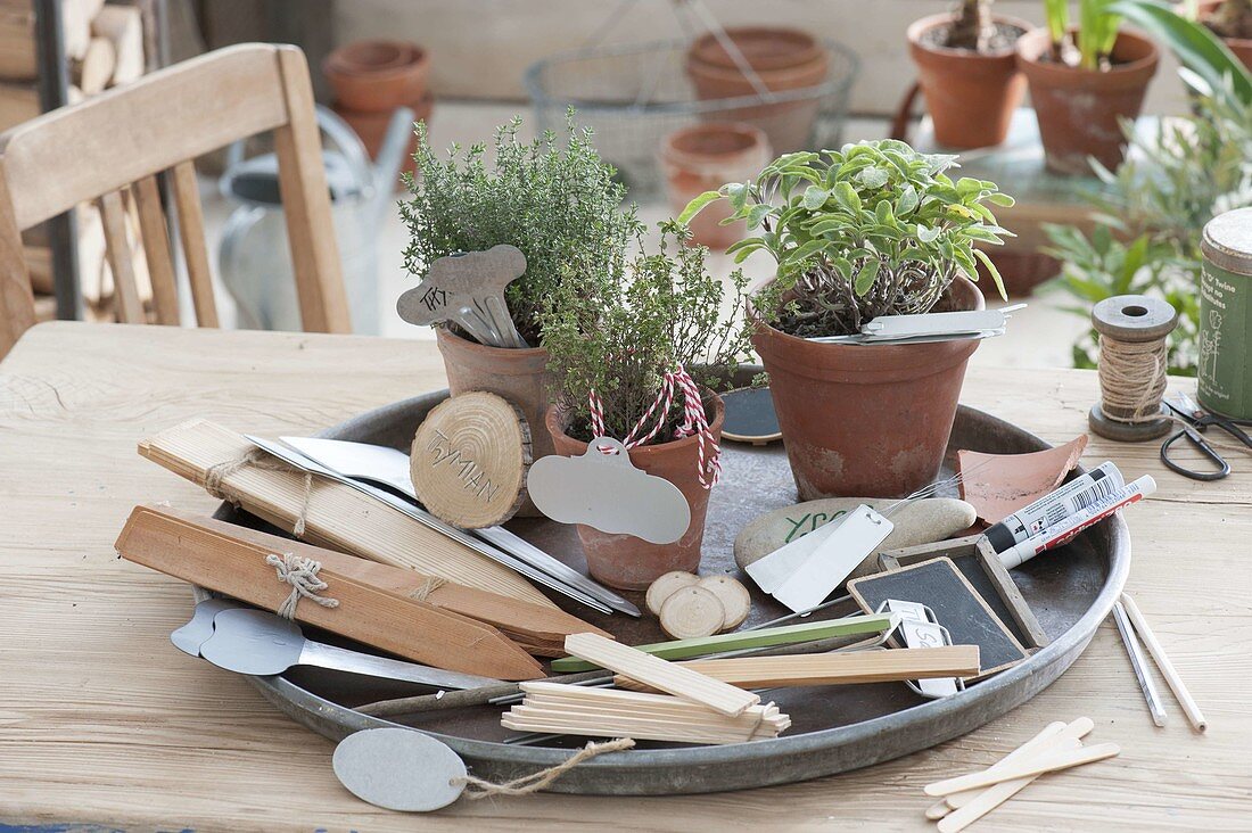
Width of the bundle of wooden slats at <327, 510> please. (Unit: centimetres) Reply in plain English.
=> Something like 4.2 cm.
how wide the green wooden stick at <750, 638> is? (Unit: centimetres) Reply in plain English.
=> About 0.9 cm across.
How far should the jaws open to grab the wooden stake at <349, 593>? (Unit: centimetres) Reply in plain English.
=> Looks like 3.4 cm.
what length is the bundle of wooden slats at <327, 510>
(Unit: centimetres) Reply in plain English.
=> Somewhere around 28.3 cm.
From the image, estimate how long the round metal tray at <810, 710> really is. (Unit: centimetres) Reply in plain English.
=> around 49.8 cm
